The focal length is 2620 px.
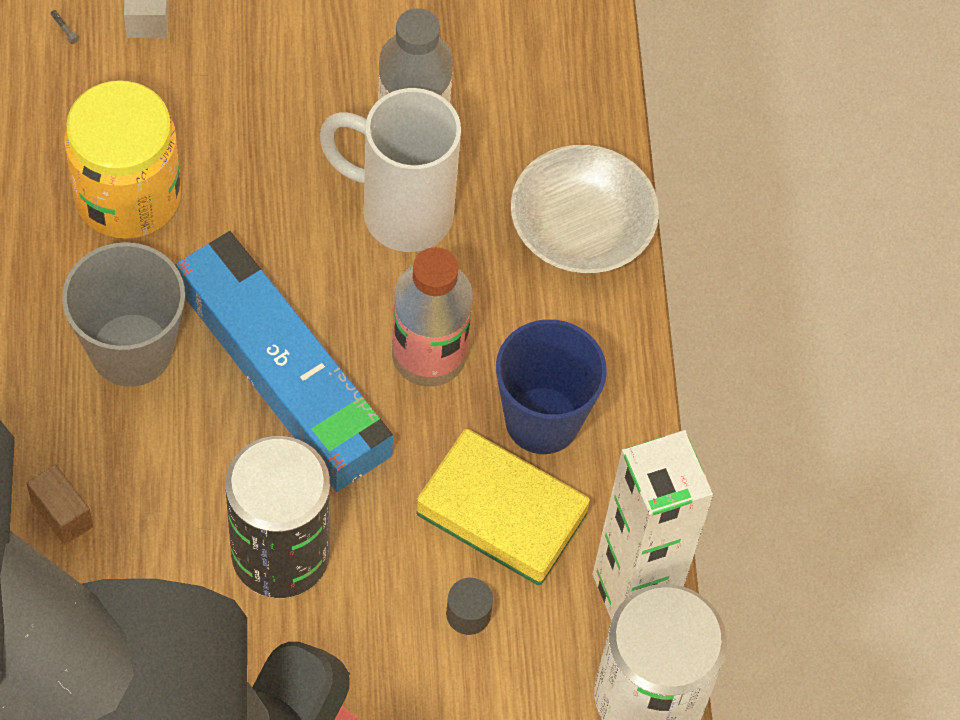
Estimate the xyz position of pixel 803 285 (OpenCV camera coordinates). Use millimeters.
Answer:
(337, -78, 2727)

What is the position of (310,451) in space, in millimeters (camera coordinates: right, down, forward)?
(-108, 58, 1665)

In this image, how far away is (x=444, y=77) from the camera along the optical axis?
5.991 feet

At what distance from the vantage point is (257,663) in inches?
68.01

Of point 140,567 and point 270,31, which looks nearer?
point 140,567

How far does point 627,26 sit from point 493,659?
0.518m

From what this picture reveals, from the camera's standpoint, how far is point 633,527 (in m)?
1.620

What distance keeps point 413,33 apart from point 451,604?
39.2cm

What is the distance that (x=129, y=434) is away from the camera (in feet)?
5.899

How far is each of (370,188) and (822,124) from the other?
43.12 inches

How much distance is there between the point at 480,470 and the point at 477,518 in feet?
0.116

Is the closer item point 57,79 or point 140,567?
point 140,567

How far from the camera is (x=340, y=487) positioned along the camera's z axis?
1.782 meters

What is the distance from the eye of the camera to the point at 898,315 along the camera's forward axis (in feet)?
8.914

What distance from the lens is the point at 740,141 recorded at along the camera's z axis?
280.4 cm

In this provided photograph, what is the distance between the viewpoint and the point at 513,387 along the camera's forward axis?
71.05 inches

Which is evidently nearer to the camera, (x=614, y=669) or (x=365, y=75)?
(x=614, y=669)
